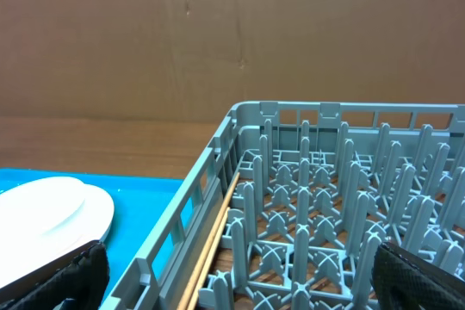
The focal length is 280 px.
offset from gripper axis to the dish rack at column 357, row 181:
right 12.5 centimeters, down 7.9 centimeters
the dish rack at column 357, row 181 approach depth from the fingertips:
18.8 centimeters
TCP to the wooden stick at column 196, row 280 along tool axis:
11.3 centimeters
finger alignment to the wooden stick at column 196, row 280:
left 4.0 centimeters, down 14.1 centimeters
